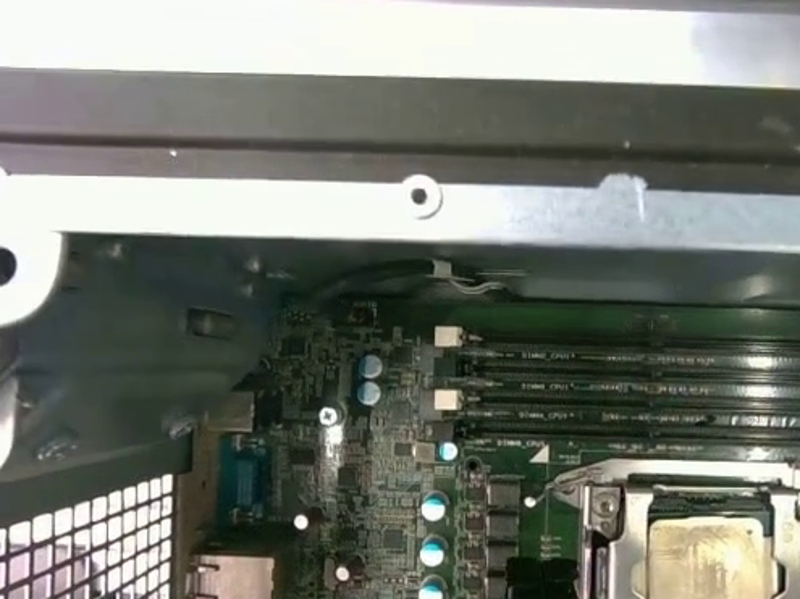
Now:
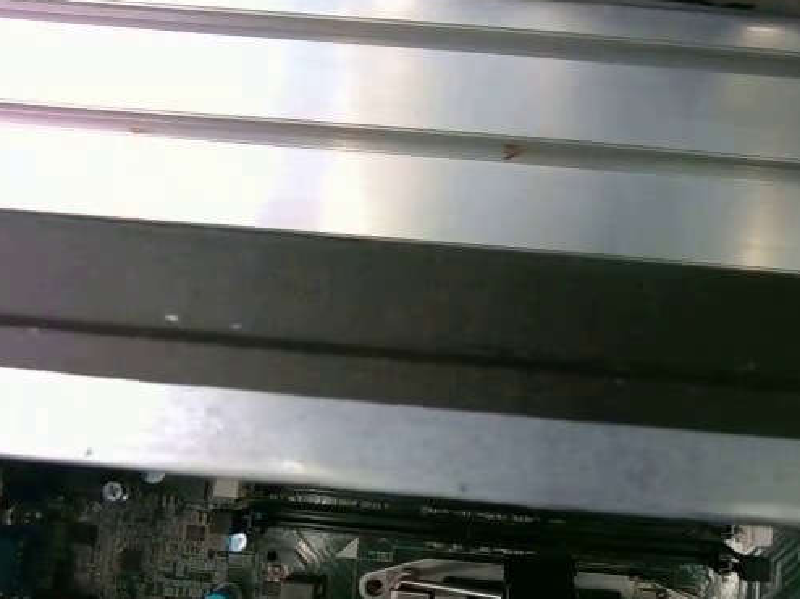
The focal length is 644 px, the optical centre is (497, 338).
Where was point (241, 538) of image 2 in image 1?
[451, 447]
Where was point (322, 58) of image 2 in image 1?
[465, 21]
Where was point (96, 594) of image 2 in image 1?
[319, 508]
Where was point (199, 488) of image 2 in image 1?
[405, 410]
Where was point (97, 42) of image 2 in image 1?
[257, 16]
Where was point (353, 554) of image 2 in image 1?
[545, 459]
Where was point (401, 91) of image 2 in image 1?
[539, 47]
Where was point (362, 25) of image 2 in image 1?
out of view
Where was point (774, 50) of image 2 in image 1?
out of view
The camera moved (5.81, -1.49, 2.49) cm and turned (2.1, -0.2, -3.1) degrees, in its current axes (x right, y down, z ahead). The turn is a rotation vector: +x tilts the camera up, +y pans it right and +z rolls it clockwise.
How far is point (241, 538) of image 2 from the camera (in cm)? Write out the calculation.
In image 1: (451, 447)
Lens distortion: small
Corrected for the turn = (451, 447) rotated by (-2.1, 0.2, 3.1) degrees = (446, 469)
Shift in x = 446 - 241 = 205 px
Pixels from centre = 446 - 497 = -51 px
Depth = (focal length * move right - pixels from centre * move ahead) / shift = (644 * 5.81 - (-51) * 2.49) / 205 = (3741.64 - (-126.99)) / 205 = 3868.63 / 205 = 18.9 cm
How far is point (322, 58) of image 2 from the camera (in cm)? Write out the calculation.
In image 1: (465, 21)
Lens distortion: small
Corrected for the turn = (465, 21) rotated by (-2.1, 0.2, 3.1) degrees = (484, 49)
Shift in x = 484 - 322 = 162 px
Pixels from centre = 484 - 497 = -13 px
Depth = (focal length * move right - pixels from centre * move ahead) / shift = (644 * 5.81 - (-13) * 2.49) / 162 = (3741.64 - (-32.37)) / 162 = 3774.01 / 162 = 23.3 cm
